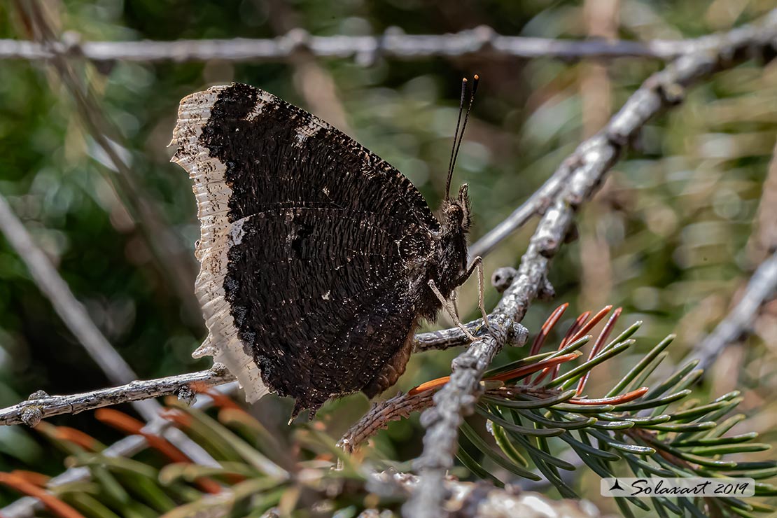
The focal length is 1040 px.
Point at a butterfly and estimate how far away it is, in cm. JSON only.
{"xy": [311, 248], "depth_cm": 12.8}
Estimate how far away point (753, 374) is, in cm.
14.1
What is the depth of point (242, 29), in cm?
17.9
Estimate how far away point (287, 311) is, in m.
0.126
